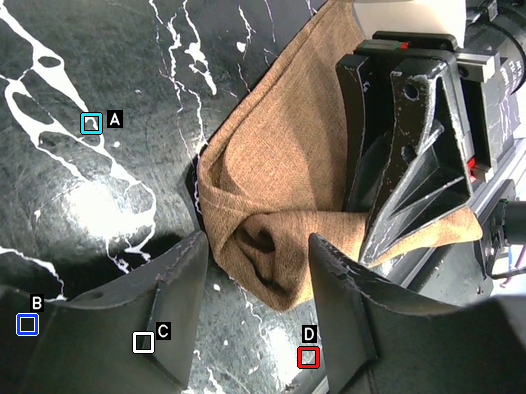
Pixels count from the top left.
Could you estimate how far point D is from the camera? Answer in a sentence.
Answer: I'd estimate 20.5 cm.
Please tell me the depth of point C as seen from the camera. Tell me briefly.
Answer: Roughly 6.0 cm.
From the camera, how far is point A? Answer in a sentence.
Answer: It's about 12.9 cm away.
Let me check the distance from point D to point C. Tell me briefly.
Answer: ~17.1 cm
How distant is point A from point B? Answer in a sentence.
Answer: They're about 11.3 cm apart.
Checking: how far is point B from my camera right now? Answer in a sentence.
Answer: It's 3.5 cm away.
